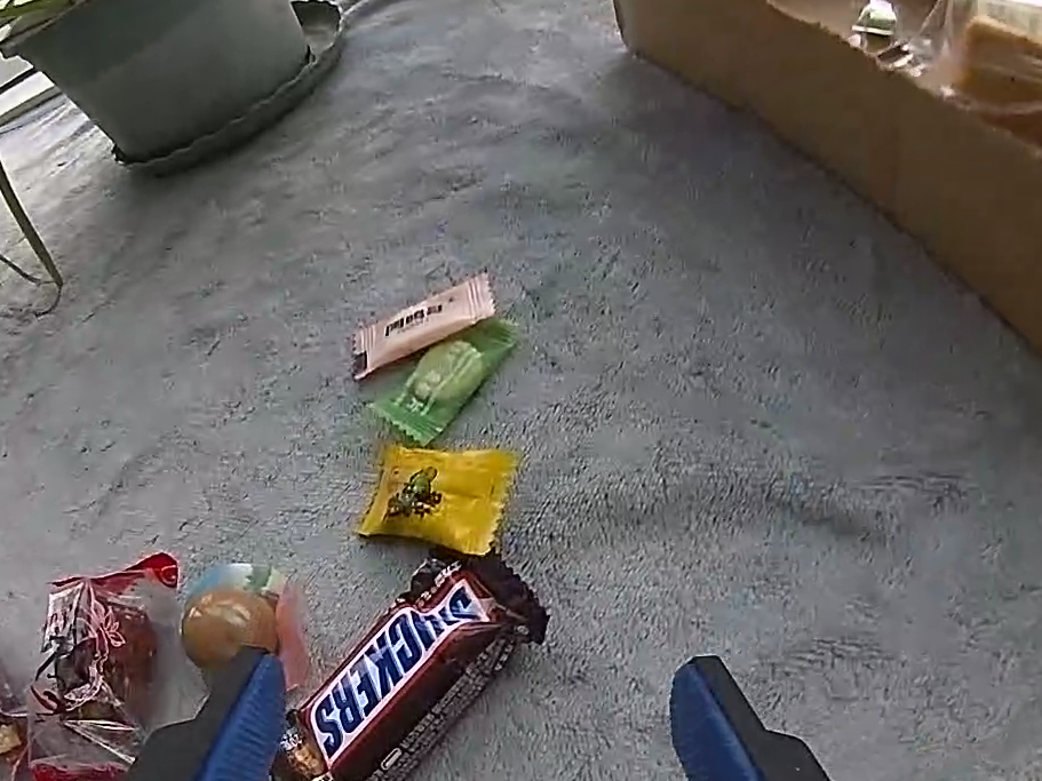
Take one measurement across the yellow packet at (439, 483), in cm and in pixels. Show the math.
True size ~ 2.4 cm
Edges: (429, 541), (446, 450)
Size in the image = sqrt((446 - 429)**2 + (541 - 450)**2) = 93 px
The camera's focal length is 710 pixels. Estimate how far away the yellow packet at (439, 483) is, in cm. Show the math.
Distance = focal length * true size / size in the image = 710 * 2.4 / 93 = 18.3 cm
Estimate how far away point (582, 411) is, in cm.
19.0
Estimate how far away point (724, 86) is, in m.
0.216
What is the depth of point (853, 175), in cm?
18.6
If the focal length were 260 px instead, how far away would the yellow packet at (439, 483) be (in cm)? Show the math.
Distance = focal length * true size / size in the image = 260 * 2.4 / 93 = 6.7 cm
